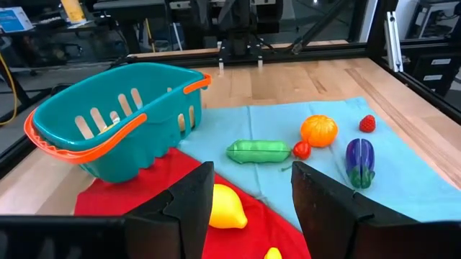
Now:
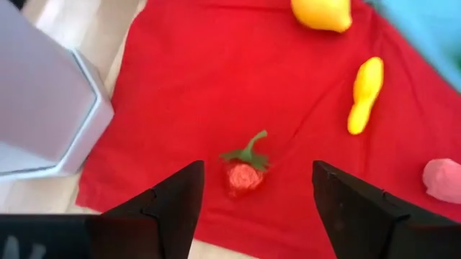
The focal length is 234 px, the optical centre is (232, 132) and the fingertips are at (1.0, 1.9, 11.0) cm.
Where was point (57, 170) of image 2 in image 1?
out of view
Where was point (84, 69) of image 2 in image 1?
out of view
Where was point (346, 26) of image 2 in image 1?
[244, 223]
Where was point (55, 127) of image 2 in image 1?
out of view
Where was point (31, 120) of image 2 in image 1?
out of view
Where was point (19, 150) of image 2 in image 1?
out of view
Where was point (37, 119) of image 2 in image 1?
out of view
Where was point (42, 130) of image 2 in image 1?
out of view
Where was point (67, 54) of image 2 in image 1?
out of view
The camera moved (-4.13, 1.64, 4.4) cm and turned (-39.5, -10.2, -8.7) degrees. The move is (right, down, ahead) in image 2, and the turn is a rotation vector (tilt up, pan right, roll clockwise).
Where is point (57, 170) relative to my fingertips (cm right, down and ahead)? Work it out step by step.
Same point in image 1: out of view, so can't triangulate
Depth by eye ≈ 18.2 cm
Right of the camera ≈ -13.8 cm
Down from the camera ≈ 3.0 cm
Offset = (right, down, depth) - fingertips = (-13.8, 3.0, 18.2) - (1.0, 1.9, 11.0) = (-14.8, 1.1, 7.2) cm
Would the fingertips close on that exact spot? no
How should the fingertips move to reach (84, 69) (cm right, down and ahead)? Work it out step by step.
Same point in image 1: out of view, so can't triangulate
Depth by eye ≈ 19.9 cm
Right of the camera = (x - centre x) × depth / focal length = (84 - 232) × 19.9 / 234 = -12.6 cm
Down from the camera = (y - centre y) × depth / focal length = (69 - 132) × 19.9 / 234 = -5.4 cm
Offset = (right, down, depth) - fingertips = (-12.6, -5.4, 19.9) - (1.0, 1.9, 11.0) = (-13.6, -7.3, 8.9) cm
Would the fingertips close on that exact spot? no
